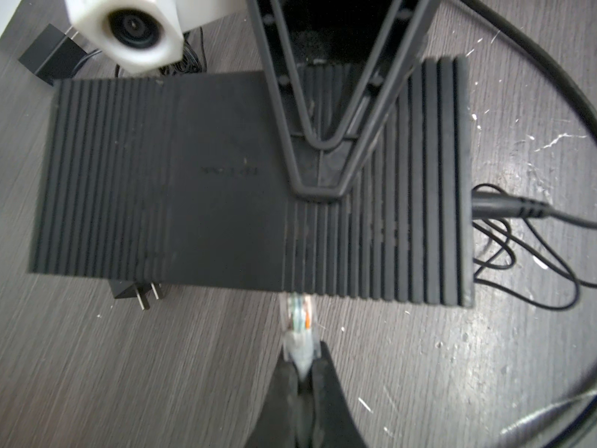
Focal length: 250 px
i need the depth for the spot at 439,177
A rough figure will do. ~3 in
Depth to the switch at 187,194, please. A rough figure will do. ~3 in
How much distance separates the camera from the spot at 209,189? A rough figure will do. ~3 in
Give me the depth of the spot at 466,226. A rough figure will do. ~3 in
the spot at 424,215 vs the spot at 56,177, which is further away the spot at 56,177
need distance the switch at 187,194 to the spot at 439,177
A rough figure will do. ~3 in
Roughly how far is the spot at 466,226 from the spot at 206,131 in the actual scene? A rough figure will do. ~3 in
Which of the spot at 190,299 and the spot at 206,131 is at the greater distance from the camera? the spot at 190,299
